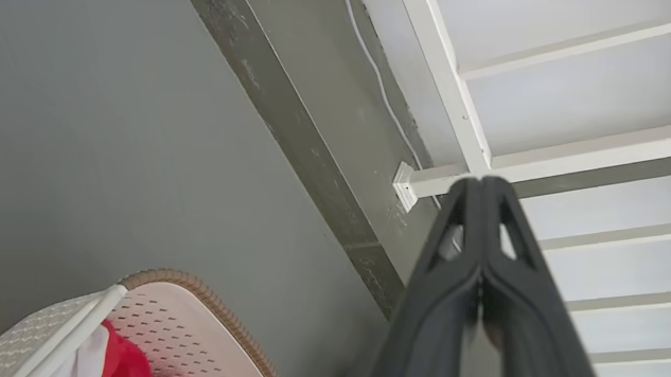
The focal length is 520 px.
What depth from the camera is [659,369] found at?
44.75 inches

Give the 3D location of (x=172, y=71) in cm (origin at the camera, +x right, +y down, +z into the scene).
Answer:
(-18.8, -13.9, 66.5)

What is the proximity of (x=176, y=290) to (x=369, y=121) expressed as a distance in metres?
0.520

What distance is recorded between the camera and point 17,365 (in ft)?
1.219

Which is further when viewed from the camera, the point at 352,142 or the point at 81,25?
the point at 352,142

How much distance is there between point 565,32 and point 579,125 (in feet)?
0.711

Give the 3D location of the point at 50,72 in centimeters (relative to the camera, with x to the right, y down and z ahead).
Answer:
(-26.0, -10.9, 54.3)

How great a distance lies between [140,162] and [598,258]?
96.3 centimetres

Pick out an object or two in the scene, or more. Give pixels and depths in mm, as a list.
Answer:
- basket (228,373): 536 mm

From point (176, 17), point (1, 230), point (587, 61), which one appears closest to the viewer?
point (1, 230)

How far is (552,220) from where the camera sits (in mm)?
1137

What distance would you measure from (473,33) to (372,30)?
0.649ft

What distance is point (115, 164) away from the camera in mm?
588

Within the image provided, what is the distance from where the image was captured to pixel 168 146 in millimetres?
646

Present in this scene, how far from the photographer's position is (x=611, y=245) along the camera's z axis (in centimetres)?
88.8

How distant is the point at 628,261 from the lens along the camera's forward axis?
3.545 feet

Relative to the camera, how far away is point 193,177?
671mm

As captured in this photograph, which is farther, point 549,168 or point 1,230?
point 549,168
